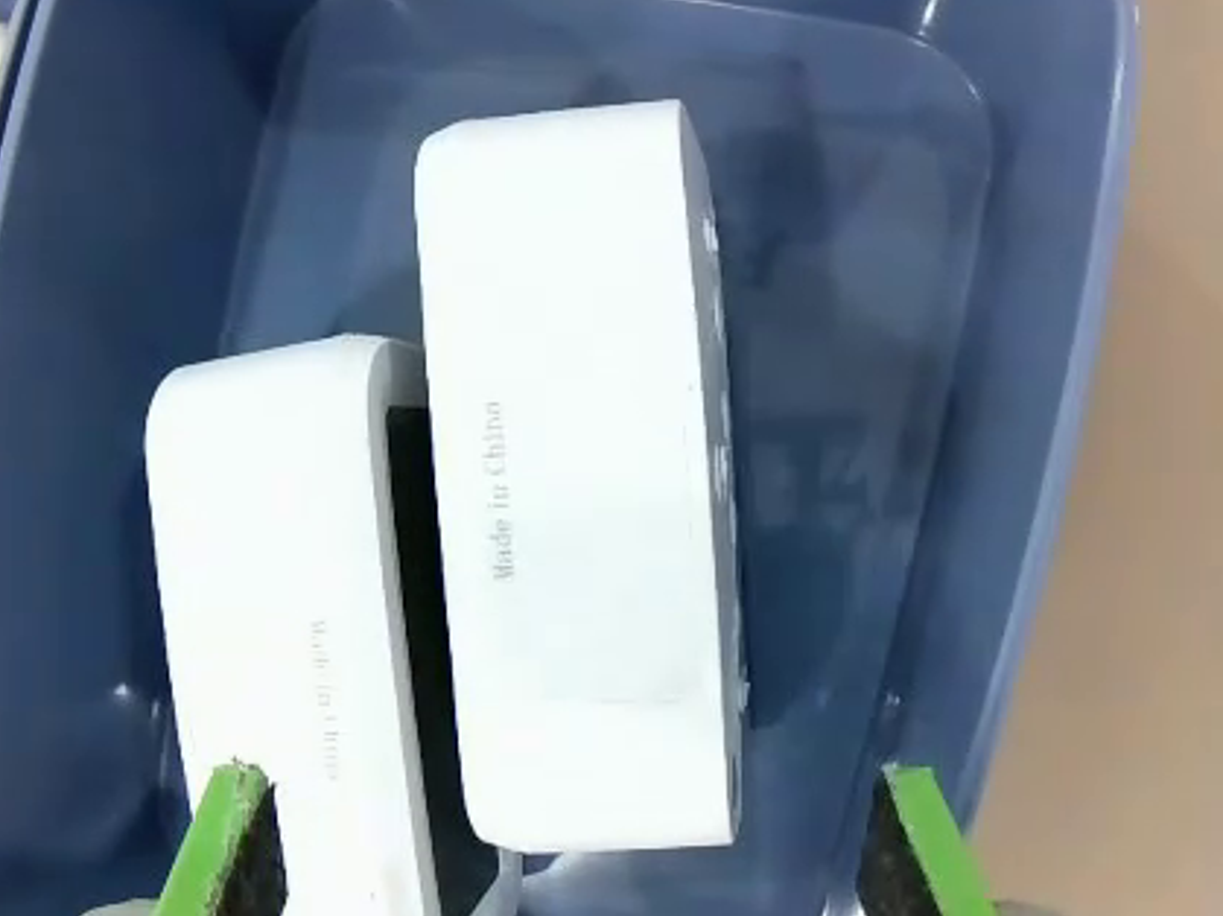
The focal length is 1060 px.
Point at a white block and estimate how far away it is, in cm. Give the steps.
Pixel: (576, 334)
Endpoints: (557, 113), (613, 846)
Apparent span = √((613 - 557)² + (846 - 113)²) = 735 px
Real span ≈ 12.9 cm
Distance from the camera = focal length × real span / apparent span = 1060 × 12.9 / 735 = 18.6 cm
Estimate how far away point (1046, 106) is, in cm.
17.5
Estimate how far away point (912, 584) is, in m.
0.23
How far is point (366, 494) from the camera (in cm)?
18.4
